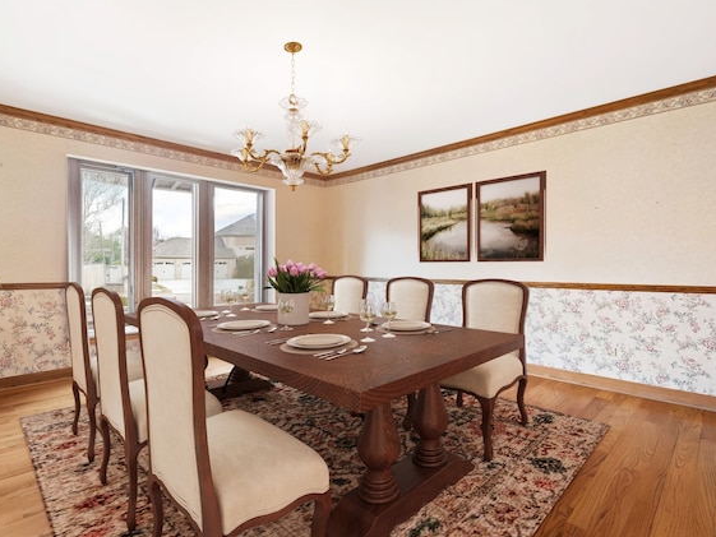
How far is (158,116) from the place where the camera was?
3.22 m

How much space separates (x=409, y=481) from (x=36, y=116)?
4.00 meters

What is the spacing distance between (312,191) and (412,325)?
3.70 metres

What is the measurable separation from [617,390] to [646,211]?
146cm

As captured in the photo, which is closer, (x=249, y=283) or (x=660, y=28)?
(x=660, y=28)

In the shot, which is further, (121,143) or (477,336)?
(121,143)

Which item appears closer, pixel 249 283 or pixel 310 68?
pixel 310 68

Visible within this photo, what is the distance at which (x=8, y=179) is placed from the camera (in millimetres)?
2964

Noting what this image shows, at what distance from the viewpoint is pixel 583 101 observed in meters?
3.11

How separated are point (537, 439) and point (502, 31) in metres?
2.37

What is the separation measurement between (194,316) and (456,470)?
59.6 inches

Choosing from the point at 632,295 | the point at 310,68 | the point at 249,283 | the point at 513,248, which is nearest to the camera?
the point at 310,68

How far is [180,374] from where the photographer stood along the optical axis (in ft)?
3.30

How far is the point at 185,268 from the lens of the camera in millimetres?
4188

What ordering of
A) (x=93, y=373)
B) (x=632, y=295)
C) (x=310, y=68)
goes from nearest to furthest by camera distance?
1. (x=93, y=373)
2. (x=310, y=68)
3. (x=632, y=295)

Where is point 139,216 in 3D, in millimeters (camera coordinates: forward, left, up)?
(3781, 2281, 546)

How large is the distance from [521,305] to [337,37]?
1.96 metres

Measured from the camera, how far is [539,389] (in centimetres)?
321

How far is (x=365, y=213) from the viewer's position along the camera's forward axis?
502 cm

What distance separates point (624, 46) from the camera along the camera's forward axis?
7.67 feet

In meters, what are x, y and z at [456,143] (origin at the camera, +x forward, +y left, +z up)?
(4.09, -1.05, 1.35)

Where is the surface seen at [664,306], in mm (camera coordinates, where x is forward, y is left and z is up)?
(2974, -2326, -292)

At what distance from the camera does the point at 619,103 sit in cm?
312
